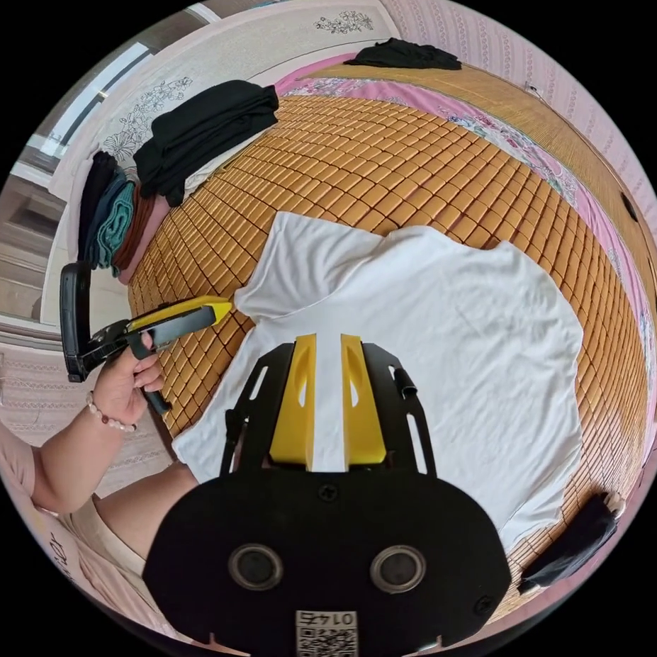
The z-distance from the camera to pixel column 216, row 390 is 26.3 cm.
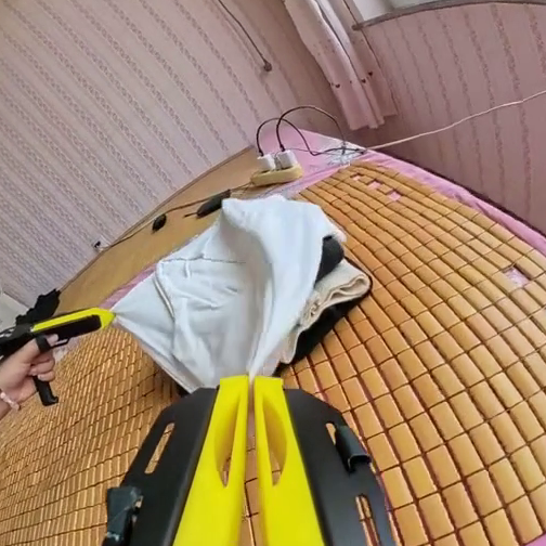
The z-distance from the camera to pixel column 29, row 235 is 180.7 cm.
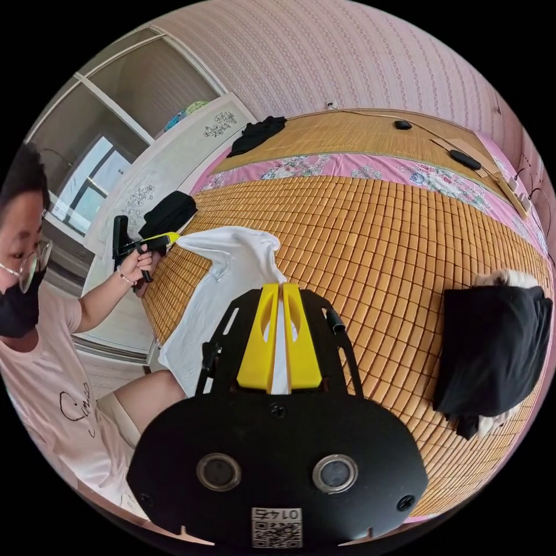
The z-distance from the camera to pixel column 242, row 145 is 105.4 cm.
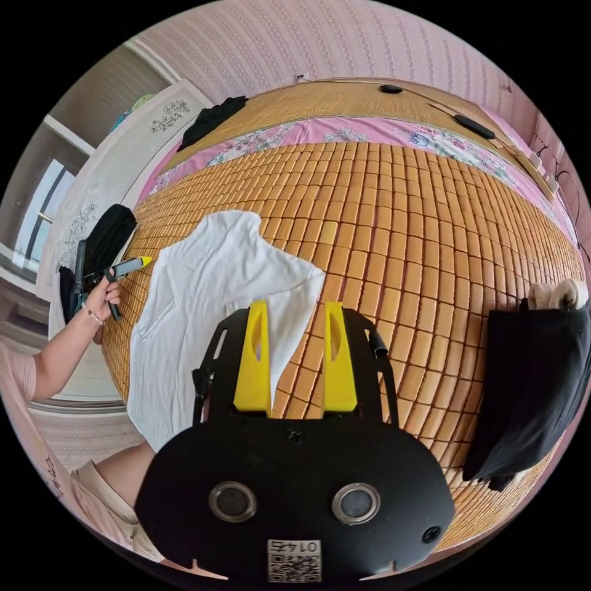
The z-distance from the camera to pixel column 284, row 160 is 32.2 cm.
